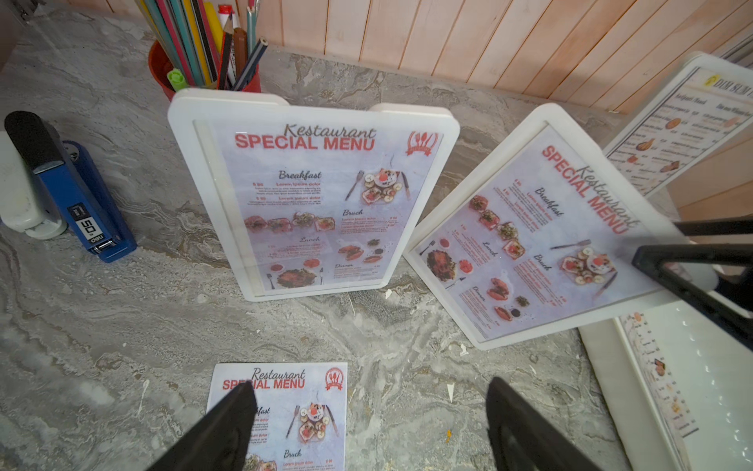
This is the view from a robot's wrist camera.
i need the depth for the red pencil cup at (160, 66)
25 centimetres

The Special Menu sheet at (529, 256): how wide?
19 centimetres

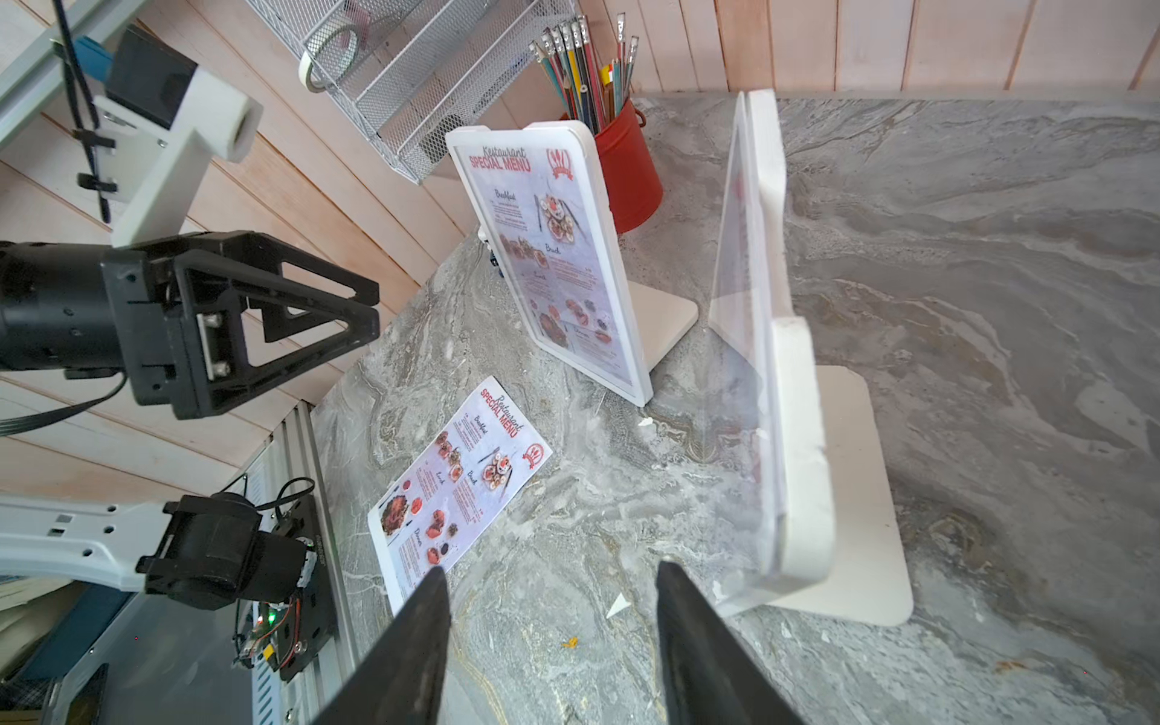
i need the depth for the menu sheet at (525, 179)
28 centimetres

